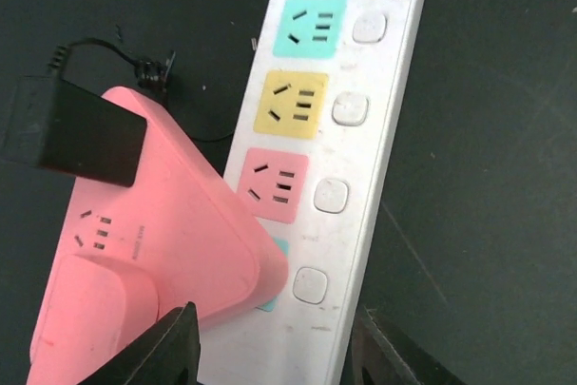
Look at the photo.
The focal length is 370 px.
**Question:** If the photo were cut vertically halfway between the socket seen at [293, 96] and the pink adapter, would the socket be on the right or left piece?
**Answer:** Right

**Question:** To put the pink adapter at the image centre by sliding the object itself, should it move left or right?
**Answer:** Right

